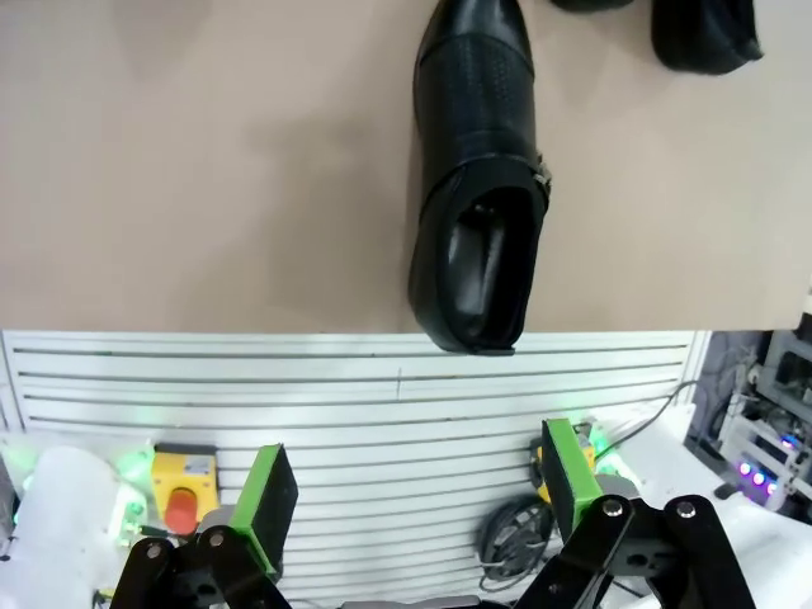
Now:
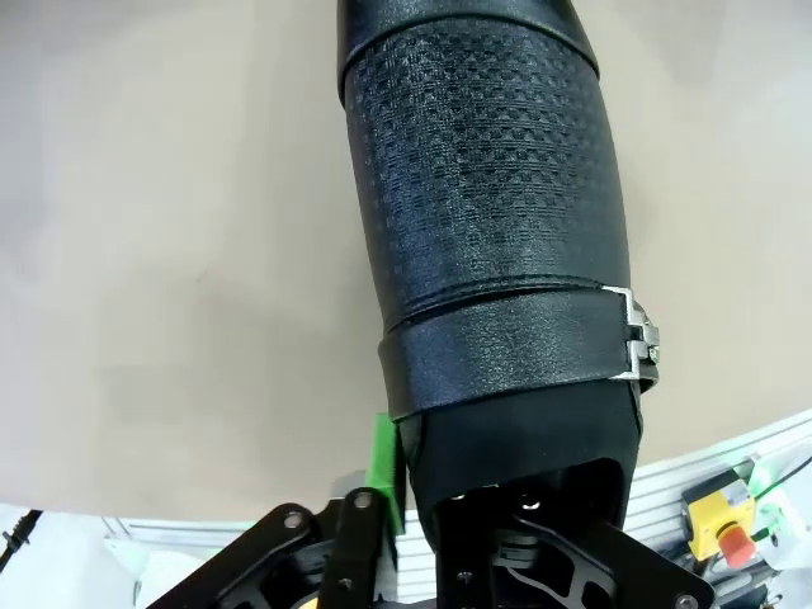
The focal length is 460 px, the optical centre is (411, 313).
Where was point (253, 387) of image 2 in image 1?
[293, 202]
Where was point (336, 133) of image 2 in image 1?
[400, 69]
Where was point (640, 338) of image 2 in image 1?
[542, 166]
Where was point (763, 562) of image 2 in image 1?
hidden
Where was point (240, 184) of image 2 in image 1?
[340, 76]
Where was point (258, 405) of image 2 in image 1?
[291, 217]
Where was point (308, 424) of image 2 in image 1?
[320, 238]
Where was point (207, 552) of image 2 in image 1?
[106, 450]
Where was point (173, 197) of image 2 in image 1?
[295, 68]
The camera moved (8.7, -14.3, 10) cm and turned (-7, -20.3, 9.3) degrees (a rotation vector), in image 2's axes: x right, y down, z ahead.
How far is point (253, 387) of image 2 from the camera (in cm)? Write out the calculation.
Same point in image 1: (293, 202)
Lens distortion: too large to triangulate
Estimated depth ≈ 20.5 cm
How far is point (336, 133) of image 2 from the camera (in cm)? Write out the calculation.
Same point in image 1: (400, 69)
Lens distortion: too large to triangulate
Estimated depth ≈ 15.7 cm
